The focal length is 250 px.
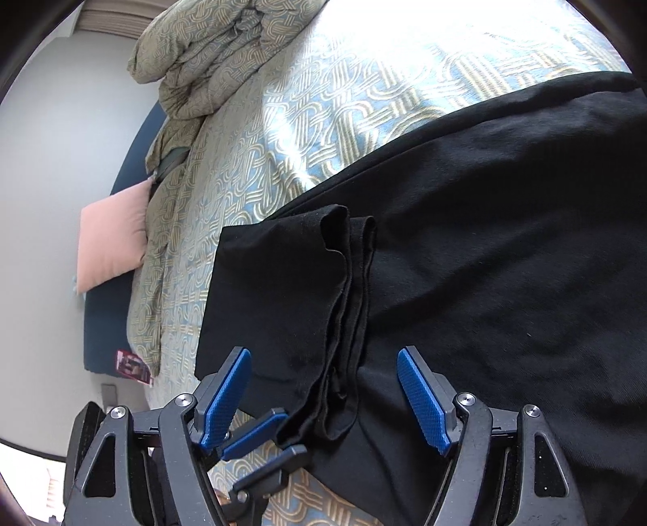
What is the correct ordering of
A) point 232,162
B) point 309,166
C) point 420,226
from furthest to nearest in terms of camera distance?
1. point 232,162
2. point 309,166
3. point 420,226

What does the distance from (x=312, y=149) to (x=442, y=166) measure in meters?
0.145

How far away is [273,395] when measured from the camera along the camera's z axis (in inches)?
6.45

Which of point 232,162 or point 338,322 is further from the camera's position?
point 232,162

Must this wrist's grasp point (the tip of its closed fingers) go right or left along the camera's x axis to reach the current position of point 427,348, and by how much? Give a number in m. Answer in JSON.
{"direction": "right", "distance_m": 0.051}

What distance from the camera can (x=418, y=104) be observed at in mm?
133

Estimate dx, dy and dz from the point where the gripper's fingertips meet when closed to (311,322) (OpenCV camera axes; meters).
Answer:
(-0.010, -0.011, 0.030)

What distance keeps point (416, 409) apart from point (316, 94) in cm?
31.4

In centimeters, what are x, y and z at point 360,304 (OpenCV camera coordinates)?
(2.0, 1.3, 14.2)

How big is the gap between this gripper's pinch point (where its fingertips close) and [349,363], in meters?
0.020

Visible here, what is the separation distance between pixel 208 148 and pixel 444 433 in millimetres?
715

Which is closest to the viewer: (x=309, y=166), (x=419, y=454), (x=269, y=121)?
(x=419, y=454)

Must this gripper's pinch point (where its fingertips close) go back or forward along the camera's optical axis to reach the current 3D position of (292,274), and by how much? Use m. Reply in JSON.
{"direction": "forward", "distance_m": 0.044}

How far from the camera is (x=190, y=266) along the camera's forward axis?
0.435 metres

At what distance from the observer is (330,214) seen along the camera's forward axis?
0.146 meters

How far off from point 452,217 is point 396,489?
0.147 metres

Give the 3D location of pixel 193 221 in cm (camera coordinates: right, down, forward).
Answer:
(-27.7, -12.8, 46.7)

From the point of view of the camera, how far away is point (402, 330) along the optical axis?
5.02 inches

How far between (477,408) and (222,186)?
1.463 ft

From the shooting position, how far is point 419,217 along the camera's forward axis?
0.126 meters

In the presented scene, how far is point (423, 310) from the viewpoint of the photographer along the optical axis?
0.393 feet

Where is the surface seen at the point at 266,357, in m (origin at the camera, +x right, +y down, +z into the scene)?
(-0.044, 0.057, 0.180)

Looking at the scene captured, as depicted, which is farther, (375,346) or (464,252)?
(375,346)

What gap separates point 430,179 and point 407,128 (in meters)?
0.053

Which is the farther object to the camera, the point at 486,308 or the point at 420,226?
the point at 420,226

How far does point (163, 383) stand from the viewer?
515 mm

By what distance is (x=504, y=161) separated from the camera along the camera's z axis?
86 mm
